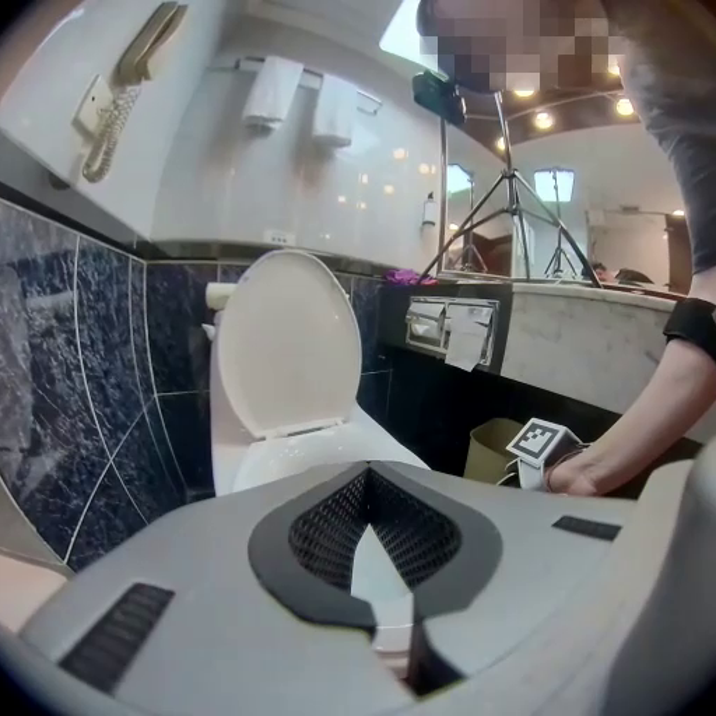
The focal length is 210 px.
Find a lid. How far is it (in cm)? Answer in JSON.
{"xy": [290, 354], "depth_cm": 49.2}
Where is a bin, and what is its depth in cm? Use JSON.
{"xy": [488, 456], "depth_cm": 58.9}
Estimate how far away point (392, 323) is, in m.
0.81
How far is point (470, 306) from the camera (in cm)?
52.2
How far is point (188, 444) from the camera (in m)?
0.58
